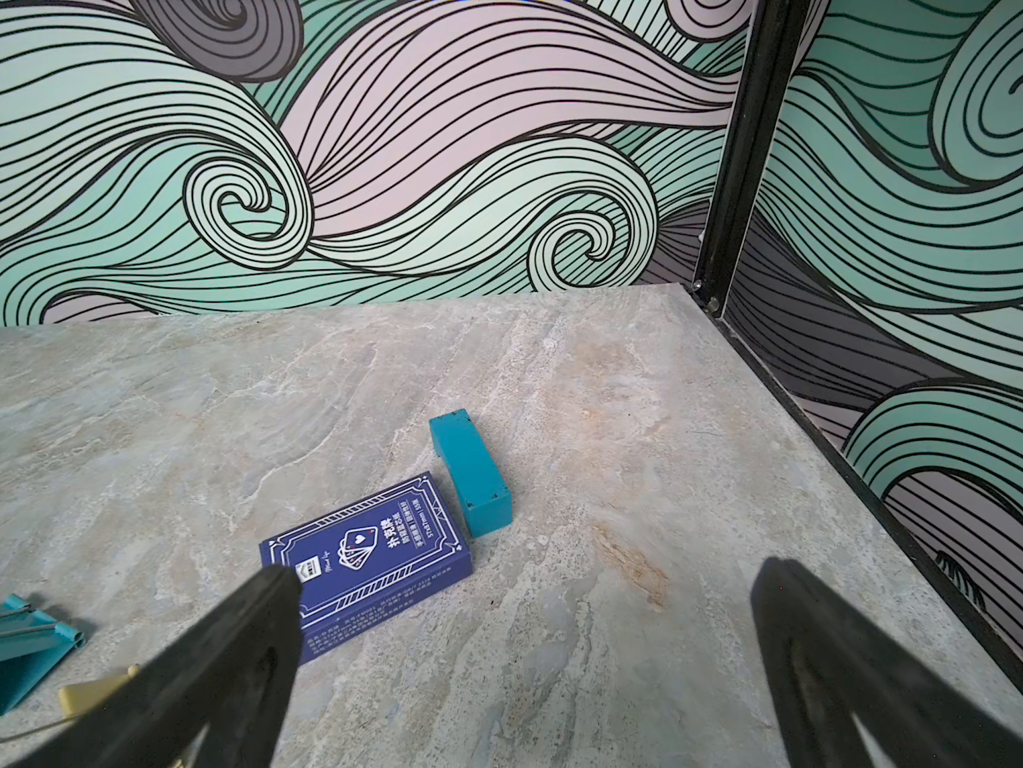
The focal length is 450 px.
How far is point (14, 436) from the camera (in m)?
0.336
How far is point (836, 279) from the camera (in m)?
0.344
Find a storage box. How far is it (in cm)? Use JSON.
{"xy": [384, 552], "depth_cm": 22.9}
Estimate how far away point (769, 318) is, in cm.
41.3
